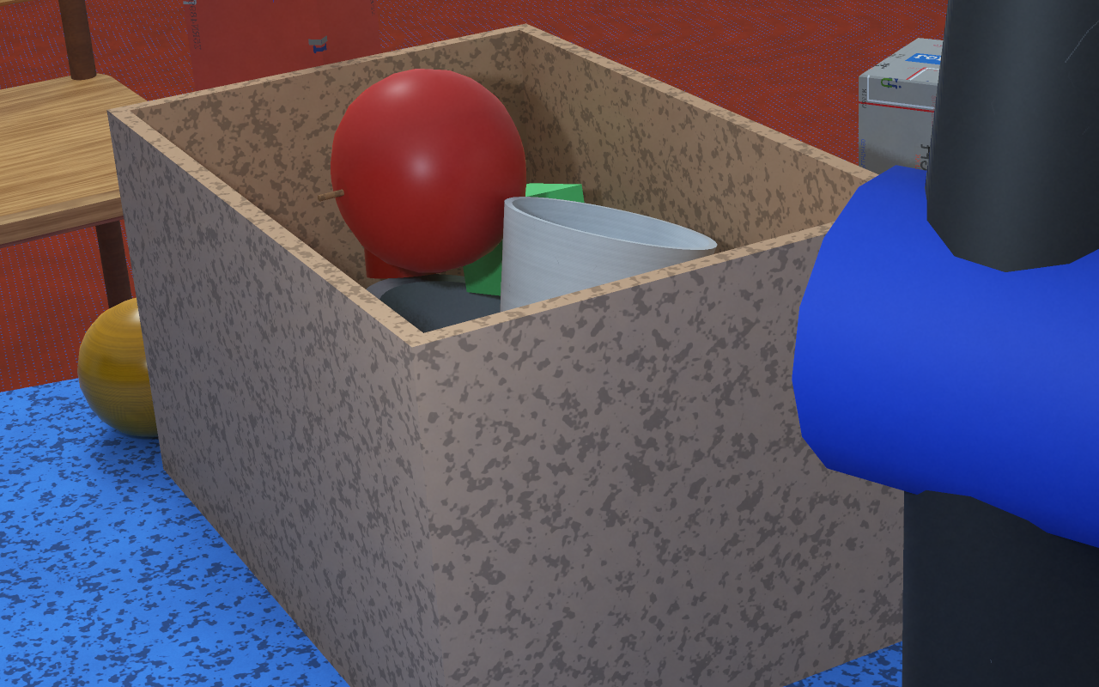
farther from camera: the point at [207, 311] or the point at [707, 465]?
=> The point at [207, 311].
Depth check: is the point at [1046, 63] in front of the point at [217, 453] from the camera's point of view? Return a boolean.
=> True
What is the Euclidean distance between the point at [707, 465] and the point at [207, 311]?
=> 22.4 cm.
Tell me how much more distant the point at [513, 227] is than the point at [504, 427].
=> 12.2 cm.
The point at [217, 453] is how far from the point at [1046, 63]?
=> 44.7 cm.
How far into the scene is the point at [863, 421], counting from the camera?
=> 51.6 cm.
